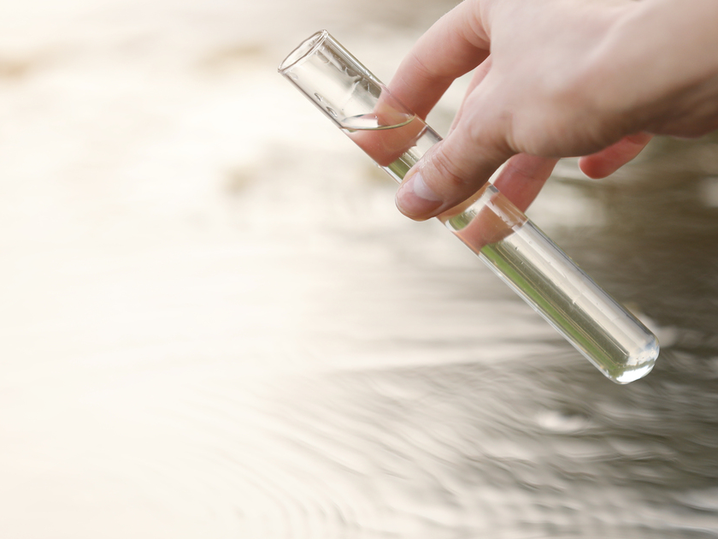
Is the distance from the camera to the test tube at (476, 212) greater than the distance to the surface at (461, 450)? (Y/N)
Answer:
N
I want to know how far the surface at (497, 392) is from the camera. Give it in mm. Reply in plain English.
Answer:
The surface at (497, 392) appears at a camera distance of 705 mm.
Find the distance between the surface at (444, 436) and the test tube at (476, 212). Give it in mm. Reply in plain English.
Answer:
Straight-line distance, the surface at (444, 436) to the test tube at (476, 212): 145 mm.
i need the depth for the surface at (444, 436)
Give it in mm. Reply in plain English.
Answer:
The z-distance from the camera to the surface at (444, 436) is 665 mm.
